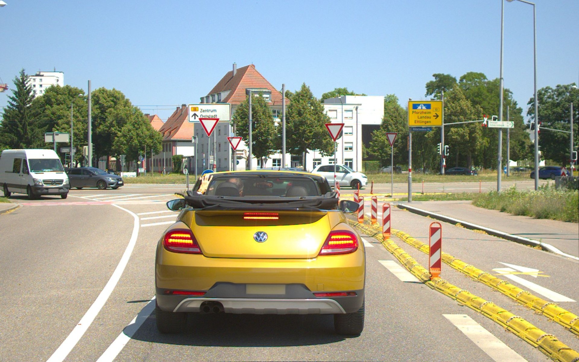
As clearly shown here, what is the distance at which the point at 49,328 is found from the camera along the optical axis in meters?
9.72

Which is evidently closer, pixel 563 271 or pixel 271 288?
pixel 271 288

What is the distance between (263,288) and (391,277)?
6111 mm

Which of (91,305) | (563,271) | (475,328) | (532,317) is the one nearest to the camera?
(475,328)

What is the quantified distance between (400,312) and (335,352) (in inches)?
98.5

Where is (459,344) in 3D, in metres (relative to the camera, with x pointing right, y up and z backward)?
(1.44, -1.40, -8.70)

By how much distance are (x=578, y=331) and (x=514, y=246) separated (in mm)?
10601

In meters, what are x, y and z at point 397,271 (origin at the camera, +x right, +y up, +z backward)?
(1.56, -1.33, -14.74)

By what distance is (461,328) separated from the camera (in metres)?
9.53

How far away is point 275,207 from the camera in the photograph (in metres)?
8.55

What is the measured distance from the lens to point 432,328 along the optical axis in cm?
952

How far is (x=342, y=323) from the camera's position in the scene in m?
8.75

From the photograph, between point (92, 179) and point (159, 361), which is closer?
point (159, 361)

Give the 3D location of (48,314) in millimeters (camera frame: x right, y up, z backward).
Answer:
(-2437, -1390, -10547)

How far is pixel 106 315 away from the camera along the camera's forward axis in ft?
34.0

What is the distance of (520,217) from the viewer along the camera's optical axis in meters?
28.8

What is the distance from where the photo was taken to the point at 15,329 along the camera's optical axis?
376 inches

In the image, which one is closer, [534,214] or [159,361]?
[159,361]

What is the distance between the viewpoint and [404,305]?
36.6 ft

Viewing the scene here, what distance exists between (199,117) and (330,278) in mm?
36705

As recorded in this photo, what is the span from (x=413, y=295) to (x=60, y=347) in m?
4.81

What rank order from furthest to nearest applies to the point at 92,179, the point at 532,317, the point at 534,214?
the point at 92,179, the point at 534,214, the point at 532,317

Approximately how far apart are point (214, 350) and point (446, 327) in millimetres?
2418
